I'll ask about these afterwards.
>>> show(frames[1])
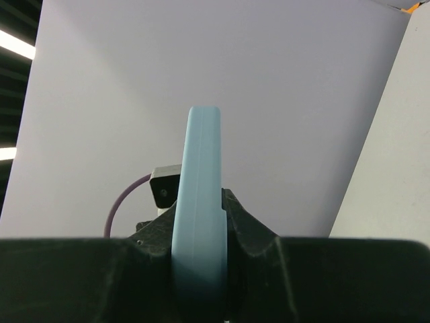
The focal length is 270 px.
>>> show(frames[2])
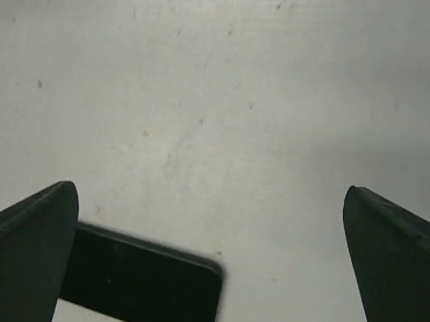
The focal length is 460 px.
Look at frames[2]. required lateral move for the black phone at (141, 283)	Left.
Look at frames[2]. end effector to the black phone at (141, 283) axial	61 mm.
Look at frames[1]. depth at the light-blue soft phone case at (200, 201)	84 mm.
